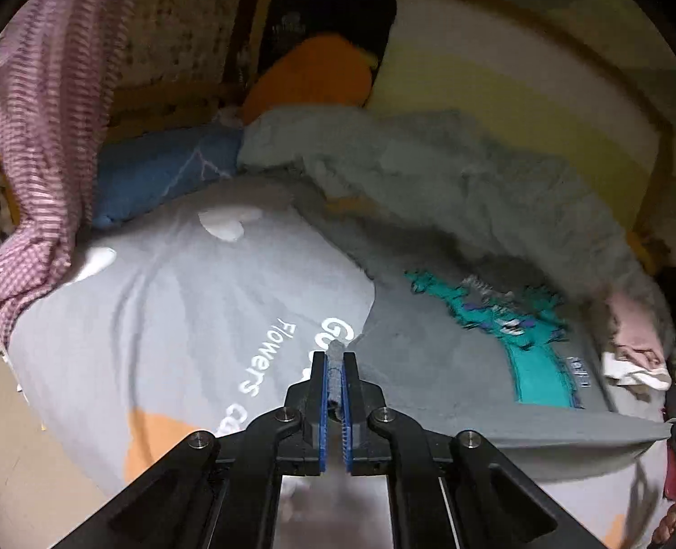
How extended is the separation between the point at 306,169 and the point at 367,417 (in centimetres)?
63.0

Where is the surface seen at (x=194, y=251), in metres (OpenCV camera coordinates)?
(-0.206, -0.035, 0.361)

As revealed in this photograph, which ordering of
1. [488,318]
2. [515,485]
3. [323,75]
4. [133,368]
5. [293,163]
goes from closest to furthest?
[515,485], [133,368], [488,318], [293,163], [323,75]

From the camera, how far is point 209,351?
0.242m

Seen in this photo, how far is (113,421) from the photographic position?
0.512ft

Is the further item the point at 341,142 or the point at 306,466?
the point at 341,142

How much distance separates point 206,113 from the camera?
841 mm

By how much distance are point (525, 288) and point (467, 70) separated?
0.882 metres

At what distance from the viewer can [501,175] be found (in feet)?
2.583

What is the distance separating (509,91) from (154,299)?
4.120 feet

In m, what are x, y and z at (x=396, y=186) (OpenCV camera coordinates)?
(0.145, -0.221, 0.663)

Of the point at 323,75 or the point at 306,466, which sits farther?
the point at 323,75

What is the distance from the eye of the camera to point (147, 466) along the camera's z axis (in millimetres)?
143

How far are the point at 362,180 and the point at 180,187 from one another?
16.70 inches

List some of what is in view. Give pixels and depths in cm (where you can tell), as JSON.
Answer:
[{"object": "grey bed cover", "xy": [173, 312], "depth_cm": 26.5}, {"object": "grey T-shirt", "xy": [444, 366], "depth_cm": 28.9}, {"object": "checked cloth", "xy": [46, 136]}]

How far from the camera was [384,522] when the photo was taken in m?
0.147

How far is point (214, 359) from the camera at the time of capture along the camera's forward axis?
0.237 metres

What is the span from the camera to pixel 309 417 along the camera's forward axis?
7.8 centimetres
